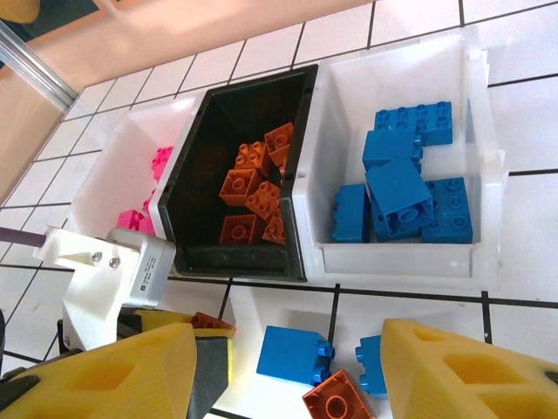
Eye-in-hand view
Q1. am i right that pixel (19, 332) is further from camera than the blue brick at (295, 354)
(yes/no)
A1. yes

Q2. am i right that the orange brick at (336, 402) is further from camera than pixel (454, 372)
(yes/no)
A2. yes

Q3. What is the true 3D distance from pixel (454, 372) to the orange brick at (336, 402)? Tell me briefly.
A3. Pixel (454, 372) and the orange brick at (336, 402) sit about 0.163 m from each other.

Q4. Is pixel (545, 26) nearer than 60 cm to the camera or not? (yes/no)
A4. yes

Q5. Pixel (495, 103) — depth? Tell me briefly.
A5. The camera is separated from pixel (495, 103) by 0.297 m.

